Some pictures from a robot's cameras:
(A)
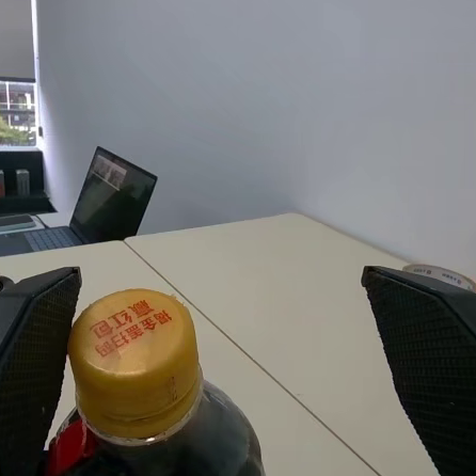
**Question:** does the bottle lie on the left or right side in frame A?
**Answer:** Left

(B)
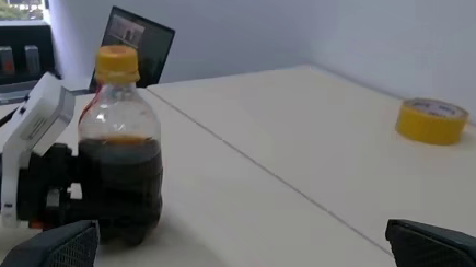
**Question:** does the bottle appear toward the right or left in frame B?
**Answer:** Left

